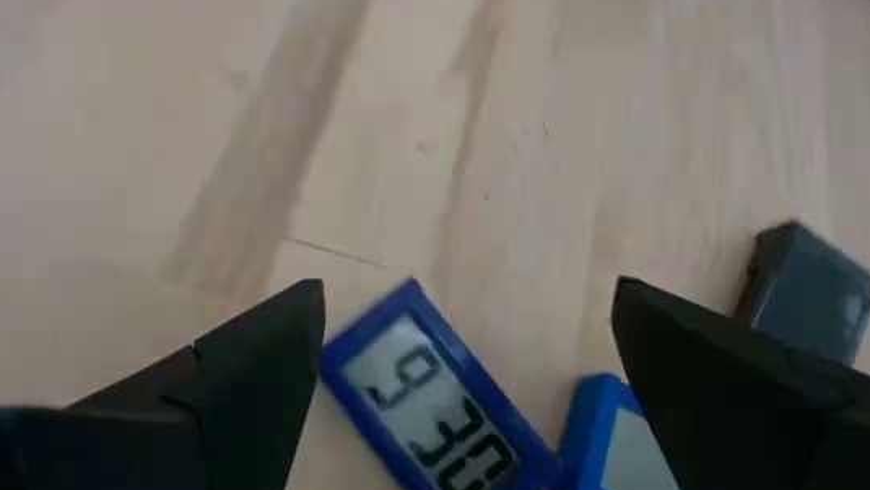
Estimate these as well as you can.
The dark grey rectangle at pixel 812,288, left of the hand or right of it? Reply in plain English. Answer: My answer: right.
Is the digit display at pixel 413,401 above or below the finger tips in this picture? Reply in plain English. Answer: The digit display at pixel 413,401 appears below the finger tips in the picture.
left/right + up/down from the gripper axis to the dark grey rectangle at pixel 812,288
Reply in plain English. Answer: To line the gripper up with the dark grey rectangle at pixel 812,288 in its own frame, it should move 111 mm right and 23 mm down.
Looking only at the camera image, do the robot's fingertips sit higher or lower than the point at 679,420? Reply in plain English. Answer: The robot's fingertips are higher in the camera image.
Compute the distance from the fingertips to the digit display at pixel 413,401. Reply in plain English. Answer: Around 43 mm to the digit display at pixel 413,401.
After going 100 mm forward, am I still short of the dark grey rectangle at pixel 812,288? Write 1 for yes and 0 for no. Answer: 0
